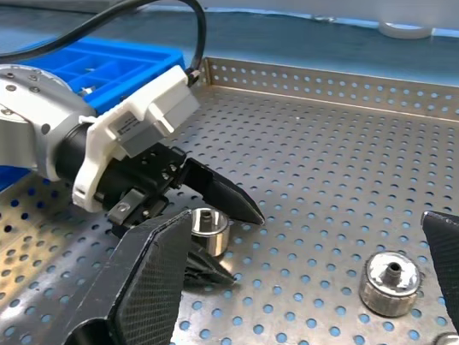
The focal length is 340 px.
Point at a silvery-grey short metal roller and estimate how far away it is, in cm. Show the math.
Location: (390, 279)
Edges: (381, 314), (398, 254)
Apparent span = sqrt((398 - 381)^2 + (314 - 254)^2) = 62 px
Real span ≈ 3.9 cm
Depth = focal length * real span / apparent span = 340 * 3.9 / 62 = 21.4 cm
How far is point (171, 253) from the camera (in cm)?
8.3
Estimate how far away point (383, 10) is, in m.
0.582
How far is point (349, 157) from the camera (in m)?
0.331
